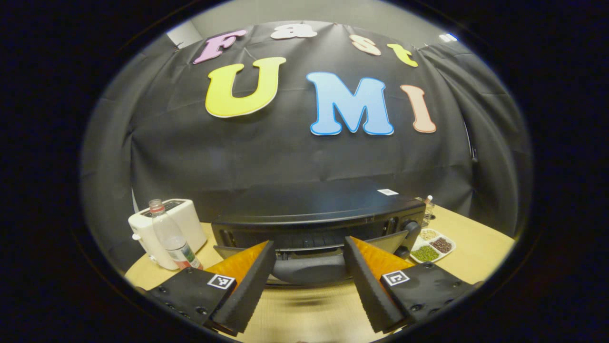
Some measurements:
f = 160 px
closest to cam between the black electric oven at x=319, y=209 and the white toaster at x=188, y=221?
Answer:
the black electric oven
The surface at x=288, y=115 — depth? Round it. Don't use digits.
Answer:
fifty-two centimetres
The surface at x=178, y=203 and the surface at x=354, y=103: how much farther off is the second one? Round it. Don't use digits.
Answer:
twenty centimetres
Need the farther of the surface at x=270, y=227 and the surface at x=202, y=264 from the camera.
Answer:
the surface at x=202, y=264
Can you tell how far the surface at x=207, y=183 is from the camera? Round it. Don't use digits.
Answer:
fifty-one centimetres
